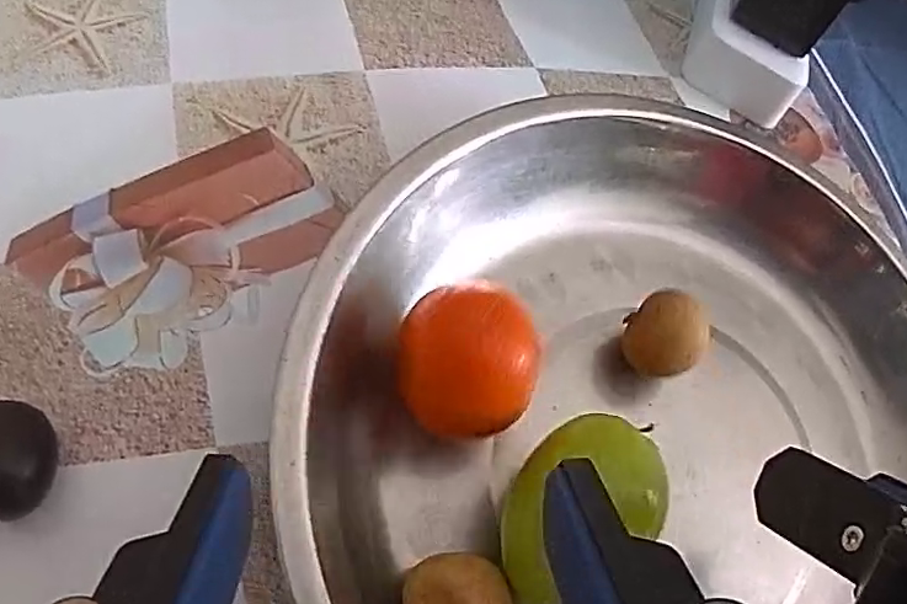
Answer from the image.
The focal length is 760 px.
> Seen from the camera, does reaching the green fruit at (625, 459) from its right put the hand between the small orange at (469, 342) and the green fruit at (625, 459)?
No.
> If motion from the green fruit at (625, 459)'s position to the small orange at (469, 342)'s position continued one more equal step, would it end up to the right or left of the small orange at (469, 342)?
Left.
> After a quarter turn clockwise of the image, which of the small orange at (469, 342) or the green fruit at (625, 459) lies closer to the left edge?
The green fruit.
